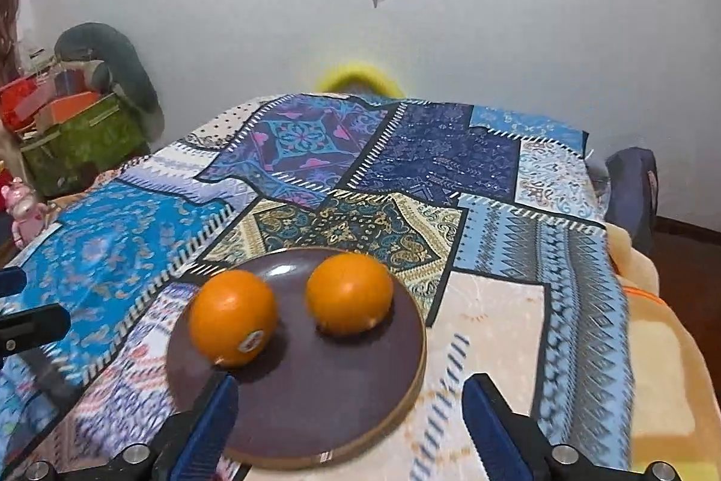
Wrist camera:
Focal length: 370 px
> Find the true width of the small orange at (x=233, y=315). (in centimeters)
5.8 cm.
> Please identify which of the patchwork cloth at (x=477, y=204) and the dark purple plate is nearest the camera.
The dark purple plate.
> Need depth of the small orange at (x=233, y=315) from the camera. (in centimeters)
23.0 cm.
